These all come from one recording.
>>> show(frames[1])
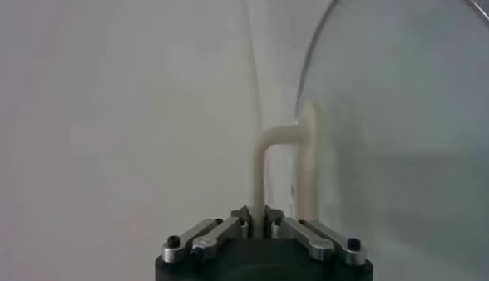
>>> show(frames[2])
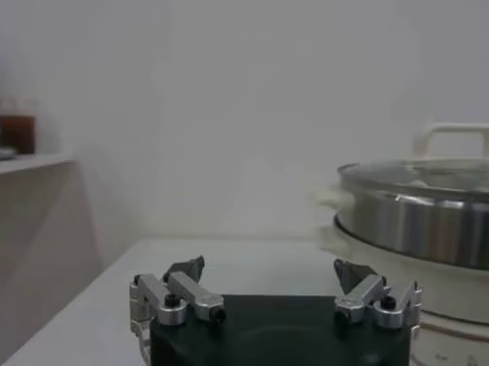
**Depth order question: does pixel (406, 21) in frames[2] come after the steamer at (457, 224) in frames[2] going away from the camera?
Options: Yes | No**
Yes

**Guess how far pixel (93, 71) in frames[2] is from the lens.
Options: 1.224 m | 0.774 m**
0.774 m

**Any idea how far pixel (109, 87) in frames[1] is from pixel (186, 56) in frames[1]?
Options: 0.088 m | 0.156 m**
0.156 m

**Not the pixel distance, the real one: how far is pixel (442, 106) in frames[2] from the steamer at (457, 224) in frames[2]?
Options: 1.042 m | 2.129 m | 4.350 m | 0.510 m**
0.510 m

